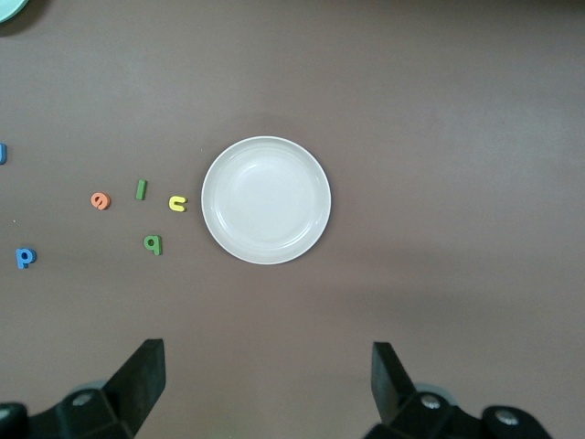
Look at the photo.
Q1. how should u move the fingers to reach the plate at (267, 192) (side, height, depth)
Tell me briefly.
A1. It's 1.1 inches to the left, 2.3 inches up and 16.0 inches forward.

